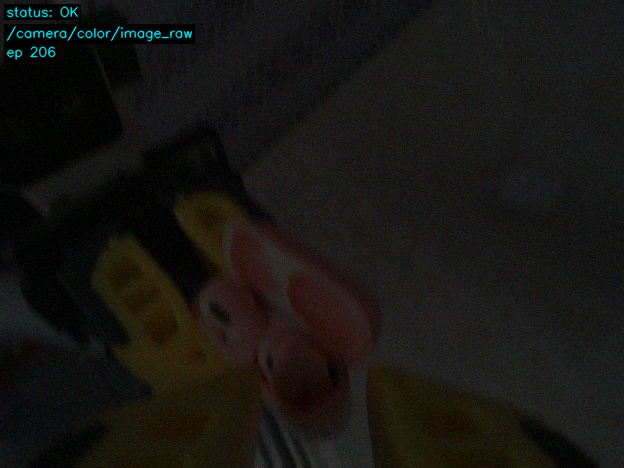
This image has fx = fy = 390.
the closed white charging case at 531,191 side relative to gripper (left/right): right
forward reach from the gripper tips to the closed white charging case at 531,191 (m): 0.301
